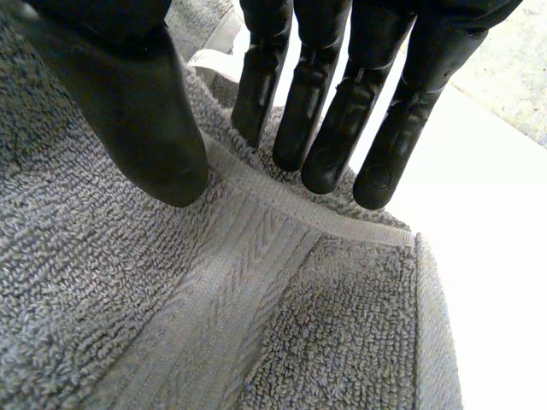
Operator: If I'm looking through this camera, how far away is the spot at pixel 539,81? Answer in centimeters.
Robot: Around 51.8 centimeters.
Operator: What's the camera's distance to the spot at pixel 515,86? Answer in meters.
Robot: Around 0.544 meters.
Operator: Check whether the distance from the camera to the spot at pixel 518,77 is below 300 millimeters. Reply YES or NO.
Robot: NO.
